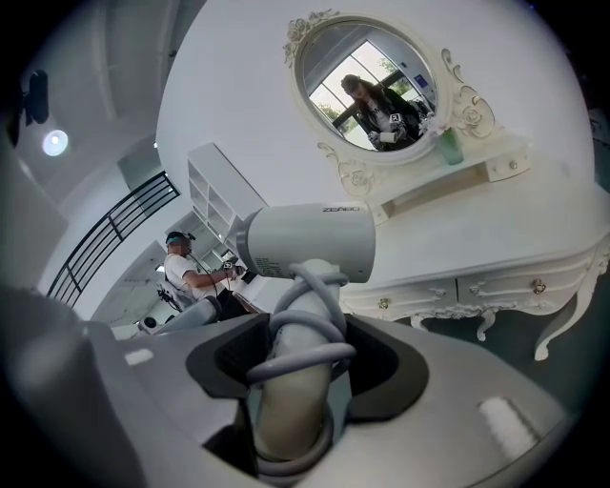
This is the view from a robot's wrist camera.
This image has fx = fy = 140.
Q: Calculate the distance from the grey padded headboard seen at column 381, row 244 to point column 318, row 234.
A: The camera can't see the grey padded headboard from here.
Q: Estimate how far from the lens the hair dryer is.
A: 108 millimetres
